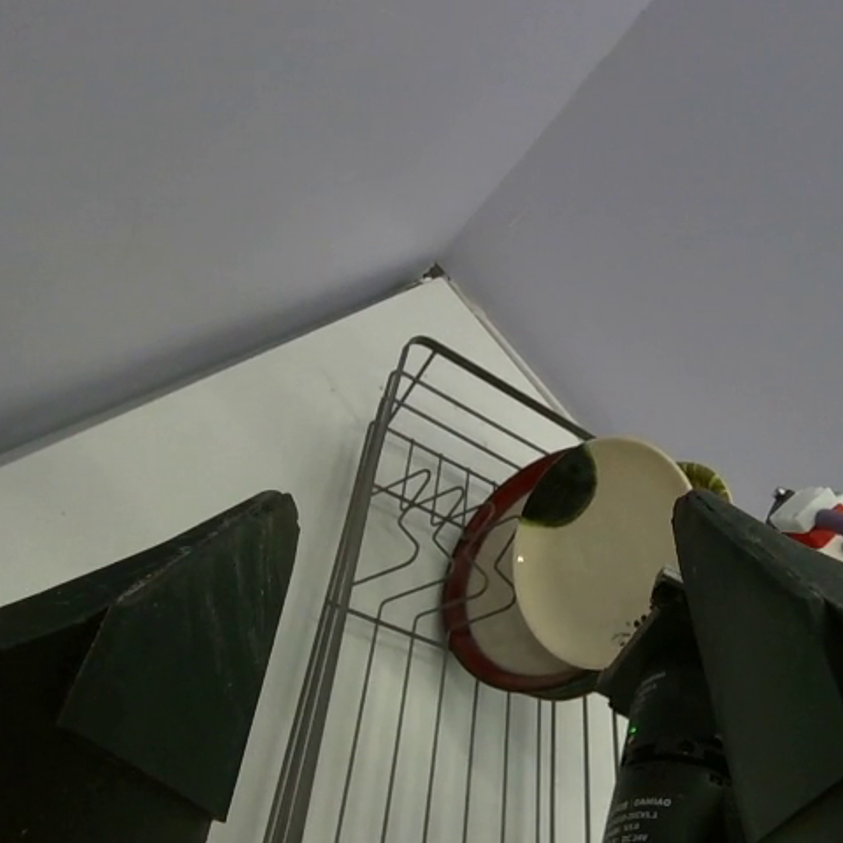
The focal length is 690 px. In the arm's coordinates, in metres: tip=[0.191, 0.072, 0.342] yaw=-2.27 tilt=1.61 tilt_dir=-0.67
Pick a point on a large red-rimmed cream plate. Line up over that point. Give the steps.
Large red-rimmed cream plate: at (494, 645)
Spot straight below the gripper: (101, 807)
Error right in the picture ≈ 0.211 m
Error up in the picture ≈ 0.129 m
Picture right, in the arm's axes = (cos(yaw), sin(yaw)) = (cos(-2.27), sin(-2.27)) = (-0.644, -0.765)
Picture up, in the arm's axes = (-sin(yaw), cos(yaw)) = (0.765, -0.644)
Move = error right × picture right + error up × picture up = 0.211 × (-0.644, -0.765) + 0.129 × (0.765, -0.644) = (-0.037, -0.244) m
Goal = tip + move = (0.191, 0.072) + (-0.037, -0.244) = (0.154, -0.172) m
Length of the move = √((-0.037)² + (-0.244)²) = 0.247 m
Lined up to begin with (within 0.02 m)? 0.247 ≥ 0.02, so no
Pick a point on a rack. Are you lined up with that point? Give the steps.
Rack: at (408, 750)
Spot straight below the gripper: (101, 807)
Error right in the picture ≈ 0.173 m
Error up in the picture ≈ 0.060 m
Picture right, in the arm's axes = (cos(yaw), sin(yaw)) = (cos(-2.27), sin(-2.27)) = (-0.644, -0.765)
Picture up, in the arm's axes = (-sin(yaw), cos(yaw)) = (0.765, -0.644)
Move = error right × picture right + error up × picture up = 0.173 × (-0.644, -0.765) + 0.060 × (0.765, -0.644) = (-0.066, -0.171) m
Goal = tip + move = (0.191, 0.072) + (-0.066, -0.171) = (0.125, -0.099) m
Length of the move = √((-0.066)² + (-0.171)²) = 0.183 m
Lined up (within 0.02 m)? 0.183 ≥ 0.02, so no
